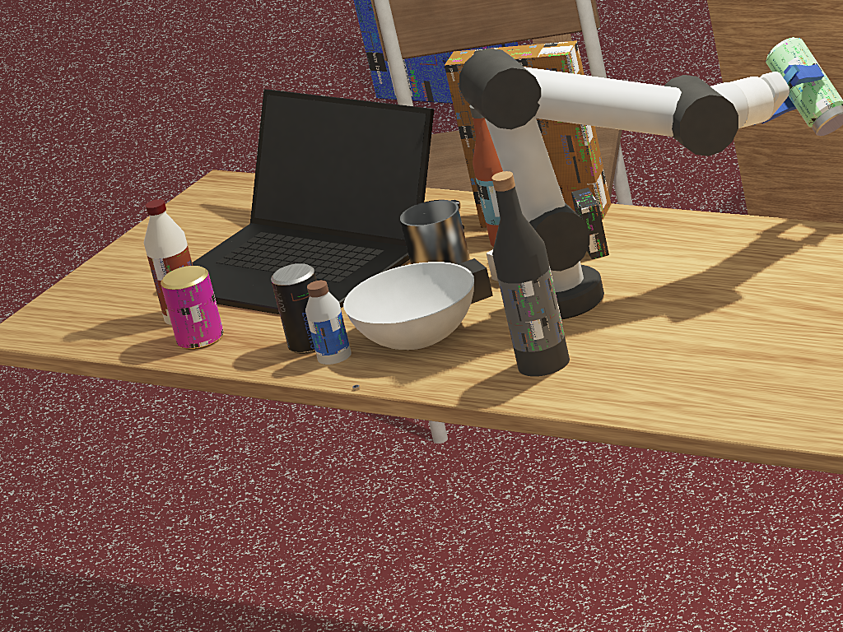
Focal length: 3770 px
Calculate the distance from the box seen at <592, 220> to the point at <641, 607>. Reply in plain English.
The actual distance between the box seen at <592, 220> and the point at <641, 607> is close to 0.98 m.
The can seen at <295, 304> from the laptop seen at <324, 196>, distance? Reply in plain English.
The actual distance between the can seen at <295, 304> and the laptop seen at <324, 196> is close to 0.43 m.
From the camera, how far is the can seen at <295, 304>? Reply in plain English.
From the viewpoint of this photo, the can seen at <295, 304> is 5.59 m away.
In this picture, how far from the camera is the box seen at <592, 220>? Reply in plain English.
The estimated depth of the box seen at <592, 220> from the camera is 5.69 m.
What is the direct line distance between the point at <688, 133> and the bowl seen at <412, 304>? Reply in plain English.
The distance of the point at <688, 133> from the bowl seen at <412, 304> is about 0.53 m.
